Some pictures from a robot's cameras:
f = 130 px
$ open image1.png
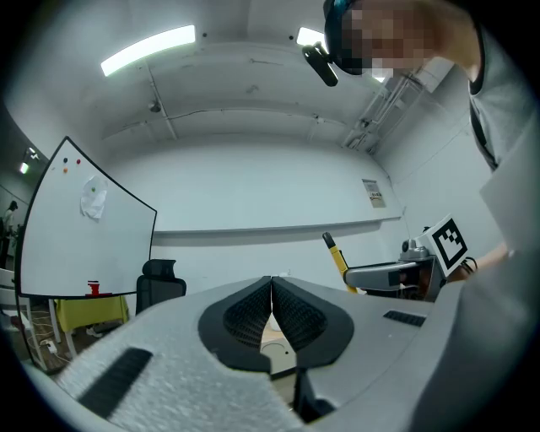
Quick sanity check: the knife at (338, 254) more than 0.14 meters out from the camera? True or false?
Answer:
True.
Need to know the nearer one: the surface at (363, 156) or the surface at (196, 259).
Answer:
The surface at (196, 259).
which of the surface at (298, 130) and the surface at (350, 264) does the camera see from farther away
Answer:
The surface at (298, 130).
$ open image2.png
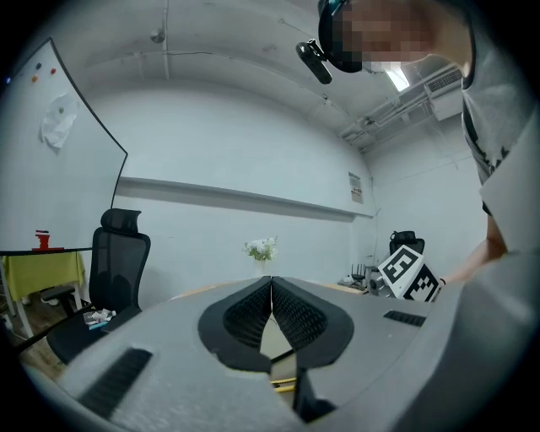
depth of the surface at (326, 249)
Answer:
1.74 meters.
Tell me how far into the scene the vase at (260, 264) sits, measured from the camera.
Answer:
0.57 meters.
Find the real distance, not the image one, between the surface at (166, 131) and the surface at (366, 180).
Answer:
3.38 meters.
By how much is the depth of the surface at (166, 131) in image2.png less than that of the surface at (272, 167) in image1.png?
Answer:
0.73 meters.
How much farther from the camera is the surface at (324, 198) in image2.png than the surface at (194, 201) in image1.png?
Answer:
0.30 meters.
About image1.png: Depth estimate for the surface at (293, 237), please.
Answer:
1.53 meters.
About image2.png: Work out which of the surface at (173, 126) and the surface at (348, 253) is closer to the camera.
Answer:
The surface at (173, 126).
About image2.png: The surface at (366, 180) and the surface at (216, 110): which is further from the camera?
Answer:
The surface at (366, 180).
